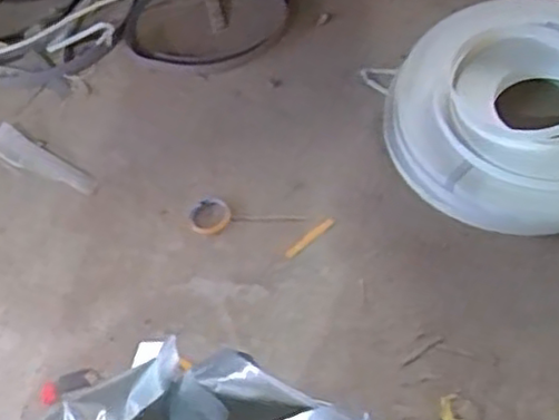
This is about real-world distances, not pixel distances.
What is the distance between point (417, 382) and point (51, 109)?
70.2 centimetres

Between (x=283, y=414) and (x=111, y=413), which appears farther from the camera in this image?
(x=283, y=414)

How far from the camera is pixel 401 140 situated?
107.4 cm

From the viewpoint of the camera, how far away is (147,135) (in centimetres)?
119.7

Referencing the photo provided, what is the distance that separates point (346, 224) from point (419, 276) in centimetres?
12.5

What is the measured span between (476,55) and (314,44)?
275 millimetres

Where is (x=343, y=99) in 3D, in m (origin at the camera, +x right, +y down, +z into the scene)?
(0.101, -0.173, 1.172)

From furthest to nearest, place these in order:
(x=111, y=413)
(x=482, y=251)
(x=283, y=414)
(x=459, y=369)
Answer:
(x=482, y=251), (x=459, y=369), (x=283, y=414), (x=111, y=413)

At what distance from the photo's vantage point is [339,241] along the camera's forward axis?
1.015 m

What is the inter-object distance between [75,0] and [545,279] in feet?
2.882

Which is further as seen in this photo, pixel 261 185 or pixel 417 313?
pixel 261 185

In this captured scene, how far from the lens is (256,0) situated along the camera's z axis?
4.227 ft

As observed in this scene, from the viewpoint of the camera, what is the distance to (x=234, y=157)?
1.134 metres

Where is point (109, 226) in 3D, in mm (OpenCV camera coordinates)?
(-236, 23, 1055)

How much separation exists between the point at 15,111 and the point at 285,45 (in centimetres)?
44.1

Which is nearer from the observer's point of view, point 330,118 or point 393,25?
point 330,118

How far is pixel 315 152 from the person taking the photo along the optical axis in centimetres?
111.9

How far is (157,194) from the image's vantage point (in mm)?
1076

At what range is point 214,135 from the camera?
116.3cm

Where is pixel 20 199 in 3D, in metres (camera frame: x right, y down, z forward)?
(-0.374, -0.014, 1.105)

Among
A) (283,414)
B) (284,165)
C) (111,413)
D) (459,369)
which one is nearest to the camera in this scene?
(111,413)

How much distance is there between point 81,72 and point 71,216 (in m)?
0.274

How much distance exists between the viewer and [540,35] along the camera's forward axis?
43.02 inches
